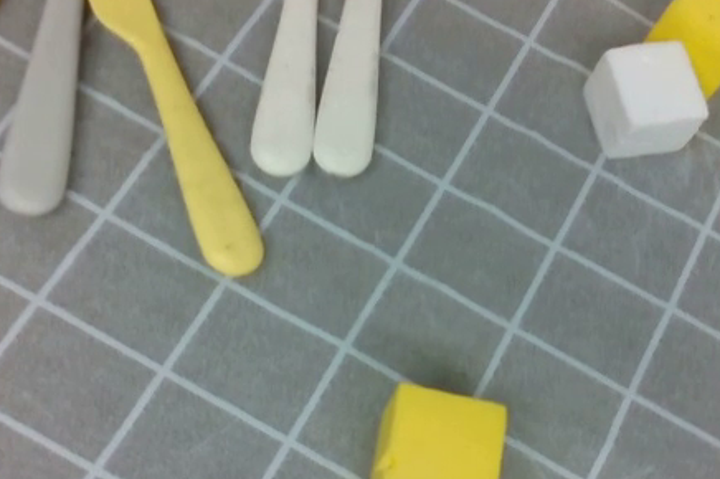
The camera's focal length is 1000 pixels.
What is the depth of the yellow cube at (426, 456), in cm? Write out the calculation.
Real span ≈ 4.0 cm
Opposite edges: (377, 445), (501, 473)
Span in the image = √((501 - 377)² + (473 - 445)²) = 127 px
Distance = focal length · real span / span in the image = 1000 · 4.0 / 127 = 31.5 cm
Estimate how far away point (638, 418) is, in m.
0.366
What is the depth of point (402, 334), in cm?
36.1
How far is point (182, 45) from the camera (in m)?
0.387
